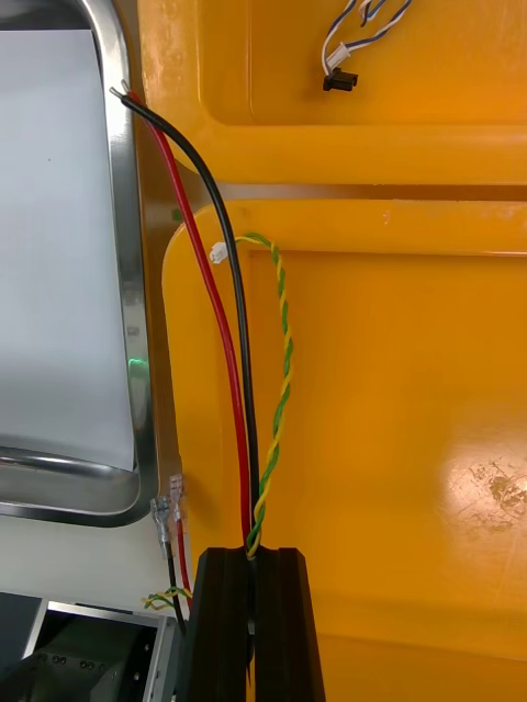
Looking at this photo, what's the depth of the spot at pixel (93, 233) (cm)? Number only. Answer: 20.1
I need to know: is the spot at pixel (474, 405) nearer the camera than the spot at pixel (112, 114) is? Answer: no
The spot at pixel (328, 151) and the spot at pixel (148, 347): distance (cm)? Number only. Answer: 11.4
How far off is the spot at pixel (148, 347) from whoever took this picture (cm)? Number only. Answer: 19.4
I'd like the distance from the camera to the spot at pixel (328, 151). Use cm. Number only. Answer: 11.8
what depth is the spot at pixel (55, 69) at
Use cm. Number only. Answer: 17.5
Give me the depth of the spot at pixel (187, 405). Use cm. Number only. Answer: 15.8
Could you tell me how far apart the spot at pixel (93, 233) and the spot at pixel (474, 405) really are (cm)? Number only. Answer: 20.2
